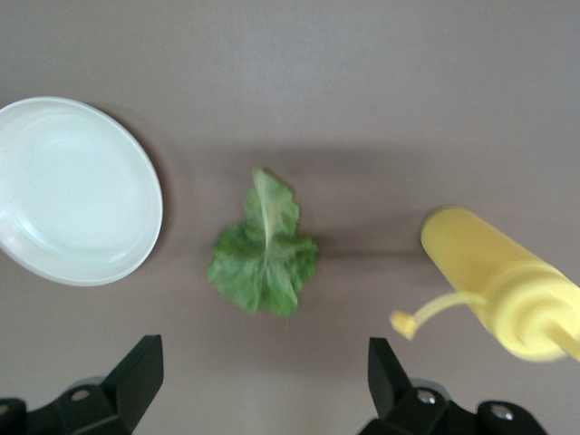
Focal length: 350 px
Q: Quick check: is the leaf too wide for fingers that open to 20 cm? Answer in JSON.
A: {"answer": false}
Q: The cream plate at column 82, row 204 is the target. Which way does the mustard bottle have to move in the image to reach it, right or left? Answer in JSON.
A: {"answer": "left"}
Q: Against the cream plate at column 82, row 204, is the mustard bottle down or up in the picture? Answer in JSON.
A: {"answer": "down"}
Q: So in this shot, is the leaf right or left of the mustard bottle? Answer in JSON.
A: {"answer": "left"}
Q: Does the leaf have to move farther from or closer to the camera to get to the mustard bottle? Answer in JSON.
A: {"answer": "closer"}
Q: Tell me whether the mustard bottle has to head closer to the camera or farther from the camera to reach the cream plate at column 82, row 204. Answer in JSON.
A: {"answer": "farther"}
